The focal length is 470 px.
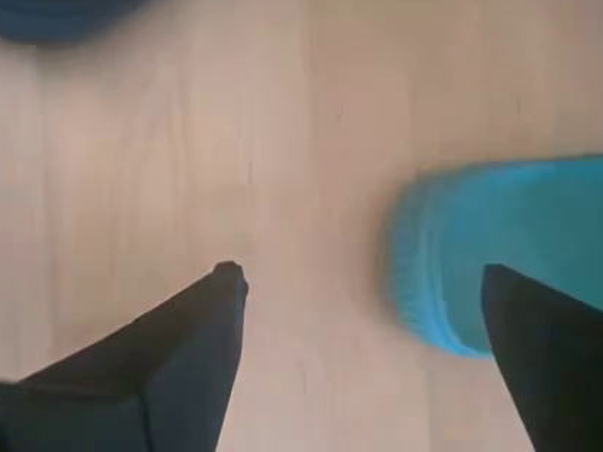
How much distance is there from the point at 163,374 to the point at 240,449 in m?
0.116

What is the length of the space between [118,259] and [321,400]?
0.294ft

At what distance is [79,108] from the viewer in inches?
5.69

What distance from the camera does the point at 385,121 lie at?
18.7 cm

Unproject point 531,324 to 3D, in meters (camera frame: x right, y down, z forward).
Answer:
(0.042, 0.018, 0.083)

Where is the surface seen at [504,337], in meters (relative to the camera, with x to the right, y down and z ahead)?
(0.041, 0.023, 0.093)

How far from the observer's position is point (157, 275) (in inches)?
6.07

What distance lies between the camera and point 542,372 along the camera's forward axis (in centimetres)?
8.0

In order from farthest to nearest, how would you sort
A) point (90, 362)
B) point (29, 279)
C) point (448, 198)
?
1. point (448, 198)
2. point (29, 279)
3. point (90, 362)

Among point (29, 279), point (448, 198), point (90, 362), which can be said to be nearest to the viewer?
point (90, 362)

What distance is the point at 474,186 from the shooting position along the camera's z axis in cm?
19.4

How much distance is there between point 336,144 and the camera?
179mm

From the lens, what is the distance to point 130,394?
5.8 centimetres

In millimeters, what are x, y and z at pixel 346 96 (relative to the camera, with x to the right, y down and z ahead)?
(18, -50, 180)

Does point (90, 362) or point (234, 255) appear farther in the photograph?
point (234, 255)

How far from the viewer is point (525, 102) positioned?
218 millimetres

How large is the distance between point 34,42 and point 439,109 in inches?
5.89

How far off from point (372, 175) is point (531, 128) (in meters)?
0.094

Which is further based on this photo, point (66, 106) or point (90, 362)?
point (66, 106)

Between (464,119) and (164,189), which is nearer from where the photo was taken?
(164,189)

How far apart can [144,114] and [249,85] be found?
0.122ft

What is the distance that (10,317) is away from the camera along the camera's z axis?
13.9 centimetres

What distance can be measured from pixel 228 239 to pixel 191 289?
73mm
